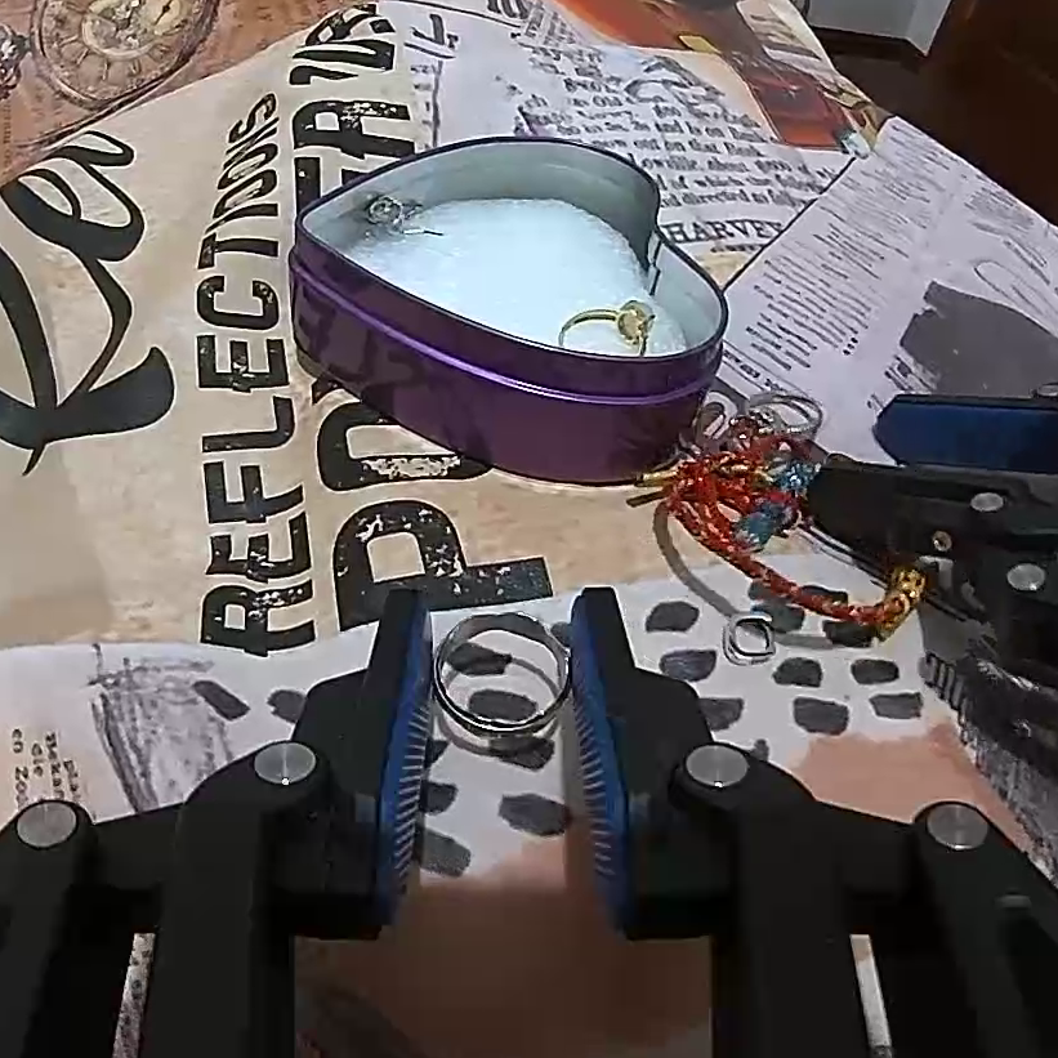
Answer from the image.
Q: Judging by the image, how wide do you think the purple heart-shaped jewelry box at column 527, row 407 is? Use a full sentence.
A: Measured across, the purple heart-shaped jewelry box at column 527, row 407 comes to 9.7 centimeters.
